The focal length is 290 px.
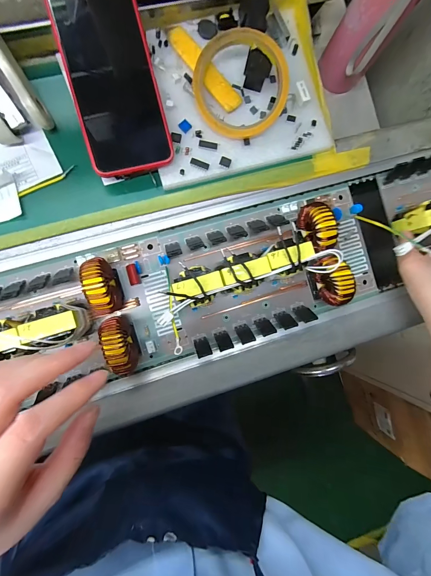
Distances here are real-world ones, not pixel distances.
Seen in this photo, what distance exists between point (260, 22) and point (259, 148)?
0.121 meters

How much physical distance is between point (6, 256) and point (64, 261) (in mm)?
51

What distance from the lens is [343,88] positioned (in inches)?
16.60

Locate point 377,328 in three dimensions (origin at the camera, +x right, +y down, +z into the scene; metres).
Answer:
(0.182, 0.045, 0.324)

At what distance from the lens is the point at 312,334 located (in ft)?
1.019

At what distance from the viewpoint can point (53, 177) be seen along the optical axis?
284 mm

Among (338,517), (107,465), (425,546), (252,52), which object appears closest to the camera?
(425,546)

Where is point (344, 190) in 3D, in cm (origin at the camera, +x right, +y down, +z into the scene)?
(14.9, -11.3, 33.3)

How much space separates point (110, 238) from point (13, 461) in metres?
0.211

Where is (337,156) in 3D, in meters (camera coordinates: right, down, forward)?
(0.135, -0.146, 0.320)

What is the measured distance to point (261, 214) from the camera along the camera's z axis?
1.053 ft

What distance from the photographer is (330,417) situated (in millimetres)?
1244

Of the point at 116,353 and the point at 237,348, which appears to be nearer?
the point at 116,353

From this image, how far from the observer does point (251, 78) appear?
0.291 metres

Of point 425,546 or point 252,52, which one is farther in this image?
point 252,52

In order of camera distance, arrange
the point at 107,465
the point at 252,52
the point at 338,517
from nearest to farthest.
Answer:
the point at 252,52 < the point at 107,465 < the point at 338,517

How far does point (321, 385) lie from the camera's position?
127.5cm

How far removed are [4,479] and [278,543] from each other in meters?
0.211

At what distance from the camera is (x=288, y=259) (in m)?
0.271

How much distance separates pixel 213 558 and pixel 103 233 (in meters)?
0.288

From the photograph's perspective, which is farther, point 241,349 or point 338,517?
point 338,517

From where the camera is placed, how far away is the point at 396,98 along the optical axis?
1.690 ft

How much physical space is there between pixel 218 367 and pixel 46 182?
25.5 cm
